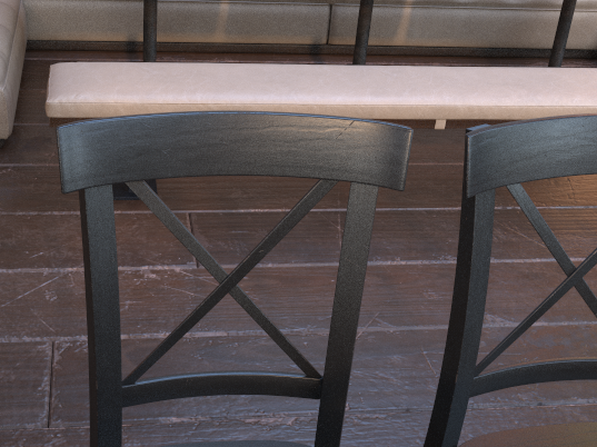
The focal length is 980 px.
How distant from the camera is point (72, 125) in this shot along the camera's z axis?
4.14 feet

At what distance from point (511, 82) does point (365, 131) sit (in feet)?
6.56

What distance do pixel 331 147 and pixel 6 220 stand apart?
1862 millimetres

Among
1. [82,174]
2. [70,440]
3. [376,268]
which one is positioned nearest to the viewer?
[82,174]

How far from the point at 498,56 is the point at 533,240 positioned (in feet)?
5.45

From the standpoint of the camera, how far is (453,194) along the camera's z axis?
11.1ft

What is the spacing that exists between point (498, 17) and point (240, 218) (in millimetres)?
1955

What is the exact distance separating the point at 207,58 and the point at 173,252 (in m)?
1.59

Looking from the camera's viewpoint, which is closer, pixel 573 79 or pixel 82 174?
pixel 82 174

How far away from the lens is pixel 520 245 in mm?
3125

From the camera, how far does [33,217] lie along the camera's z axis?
300 centimetres

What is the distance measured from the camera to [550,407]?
2.46 m

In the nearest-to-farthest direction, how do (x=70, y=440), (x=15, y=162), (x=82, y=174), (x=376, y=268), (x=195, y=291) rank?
1. (x=82, y=174)
2. (x=70, y=440)
3. (x=195, y=291)
4. (x=376, y=268)
5. (x=15, y=162)

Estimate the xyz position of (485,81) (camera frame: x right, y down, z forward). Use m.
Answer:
(0.61, -0.46, 3.22)

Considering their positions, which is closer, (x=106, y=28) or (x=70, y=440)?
(x=70, y=440)

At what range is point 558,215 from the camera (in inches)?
131

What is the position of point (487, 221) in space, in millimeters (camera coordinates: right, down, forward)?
(273, -3, 1436)

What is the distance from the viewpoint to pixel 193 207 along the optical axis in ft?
10.3

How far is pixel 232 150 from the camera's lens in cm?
135

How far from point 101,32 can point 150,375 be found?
216 cm

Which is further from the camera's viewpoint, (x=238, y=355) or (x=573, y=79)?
(x=573, y=79)

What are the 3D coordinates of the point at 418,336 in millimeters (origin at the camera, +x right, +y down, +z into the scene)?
(321, 303, 2659)

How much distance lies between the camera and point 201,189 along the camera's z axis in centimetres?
325
